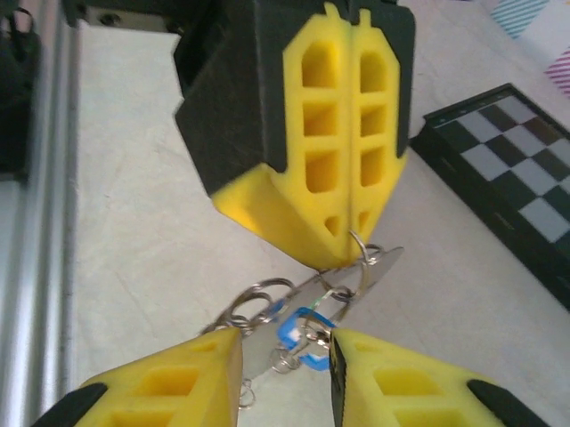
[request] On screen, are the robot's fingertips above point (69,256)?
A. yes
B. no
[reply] B.
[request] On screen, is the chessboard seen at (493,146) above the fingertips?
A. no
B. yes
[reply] B.
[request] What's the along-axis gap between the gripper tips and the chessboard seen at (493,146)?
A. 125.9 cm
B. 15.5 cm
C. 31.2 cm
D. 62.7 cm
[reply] C.
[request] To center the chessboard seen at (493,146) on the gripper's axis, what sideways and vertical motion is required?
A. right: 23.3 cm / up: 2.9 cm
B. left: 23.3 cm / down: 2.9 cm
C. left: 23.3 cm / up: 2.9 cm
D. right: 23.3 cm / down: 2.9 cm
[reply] D.
